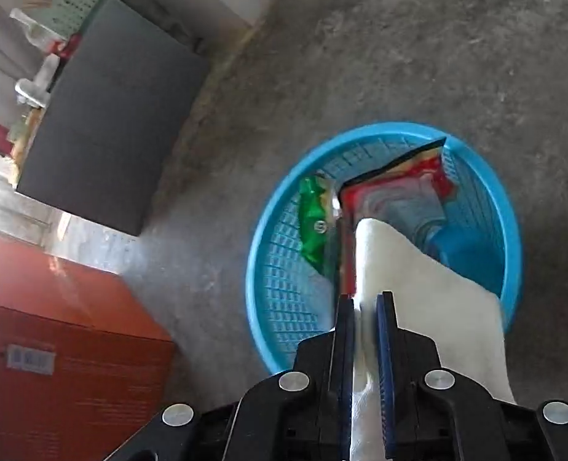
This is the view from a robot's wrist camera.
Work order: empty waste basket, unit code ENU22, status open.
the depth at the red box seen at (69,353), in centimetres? 60.6
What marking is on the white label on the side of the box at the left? A barcode
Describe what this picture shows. A black gripper holds a white, sheet-like item over a round blue basket with wrappers in it, on a grey floor with a reddish-orange box to the left.
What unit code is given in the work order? ENU22
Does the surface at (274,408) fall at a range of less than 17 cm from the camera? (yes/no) yes
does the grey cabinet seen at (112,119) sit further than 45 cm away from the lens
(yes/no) yes
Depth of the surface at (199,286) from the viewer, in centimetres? 77.2
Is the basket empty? No
